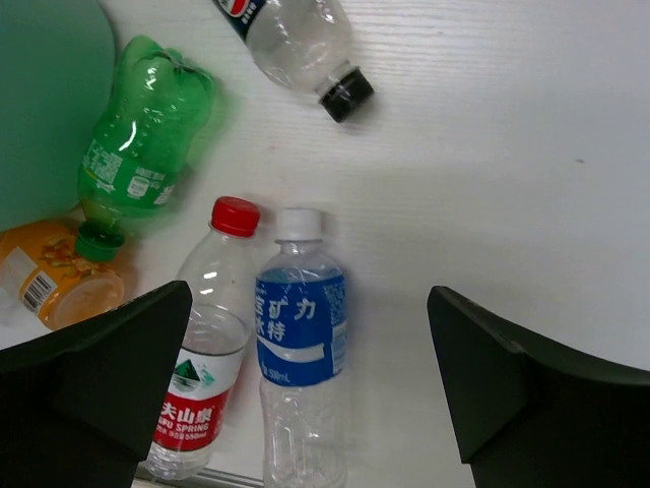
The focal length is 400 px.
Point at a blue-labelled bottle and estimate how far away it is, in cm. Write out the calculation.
Pixel: (300, 336)
Edges: (257, 350), (346, 347)
Size in the image = √((346 − 257)² + (350 − 347)²) = 89 px
Real size ≈ 6.1 cm
Distance = focal length × real size / size in the image = 400 × 6.1 / 89 = 27.4 cm
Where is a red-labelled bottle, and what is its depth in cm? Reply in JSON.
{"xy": [209, 346], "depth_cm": 27.9}
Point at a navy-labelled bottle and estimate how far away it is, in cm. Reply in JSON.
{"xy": [300, 46], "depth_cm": 22.7}
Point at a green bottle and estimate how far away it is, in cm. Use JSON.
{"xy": [137, 143], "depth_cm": 25.3}
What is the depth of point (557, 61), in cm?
23.9
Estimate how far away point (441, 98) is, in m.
0.258
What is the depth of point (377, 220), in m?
0.287
